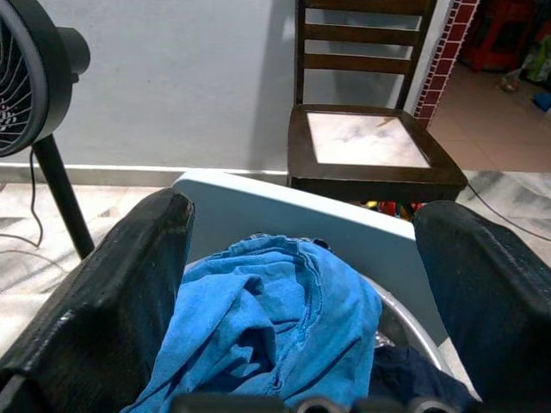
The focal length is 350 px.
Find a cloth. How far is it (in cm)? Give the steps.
Position in the image: (405, 376)
Edges: (372, 371), (462, 383)
Size in the image = √((462 - 372)² + (383 - 371)²) = 91 px
True size ≈ 7.3 cm
Distance from the camera = focal length · true size / size in the image = 350 · 7.3 / 91 = 28.1 cm
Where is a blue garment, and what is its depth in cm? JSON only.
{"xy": [238, 330], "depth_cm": 21.3}
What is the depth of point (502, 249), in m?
0.071
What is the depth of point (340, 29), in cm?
97.0
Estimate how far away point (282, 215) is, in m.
0.397
